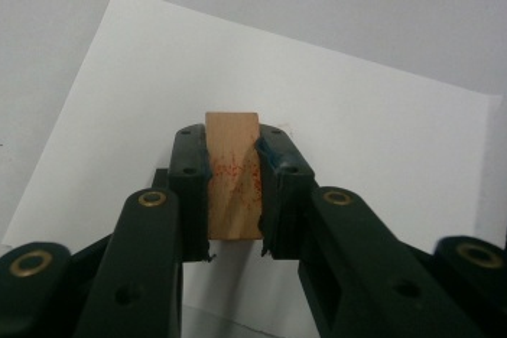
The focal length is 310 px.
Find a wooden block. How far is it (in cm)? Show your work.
Location: (231, 127)
Edges: (232, 112), (235, 238)
Apparent span = sqrt((235 - 232)**2 + (238 - 112)**2) = 126 px
True span ~ 3.8 cm
Depth = focal length * true span / apparent span = 310 * 3.8 / 126 = 9.3 cm
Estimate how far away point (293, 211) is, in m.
0.082
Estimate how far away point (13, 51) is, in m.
0.117
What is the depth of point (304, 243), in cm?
8.4
